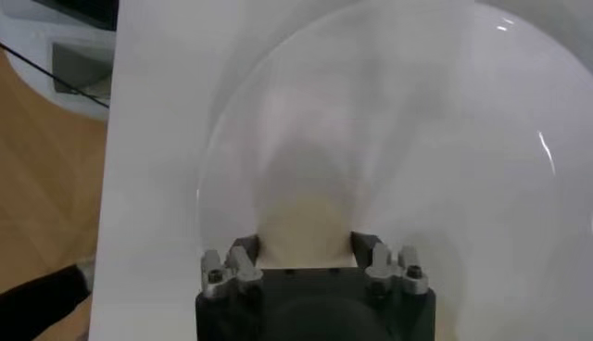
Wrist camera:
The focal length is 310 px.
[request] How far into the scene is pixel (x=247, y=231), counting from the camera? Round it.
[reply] Roughly 24 centimeters.
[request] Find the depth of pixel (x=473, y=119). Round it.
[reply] It's about 23 centimeters away.
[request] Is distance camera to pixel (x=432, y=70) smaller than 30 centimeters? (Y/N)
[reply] Y
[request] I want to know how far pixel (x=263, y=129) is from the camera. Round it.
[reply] Roughly 23 centimeters from the viewpoint.
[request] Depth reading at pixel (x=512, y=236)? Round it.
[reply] That's 24 centimeters.
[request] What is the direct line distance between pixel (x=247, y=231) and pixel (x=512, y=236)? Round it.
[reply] Estimated: 21 centimeters.
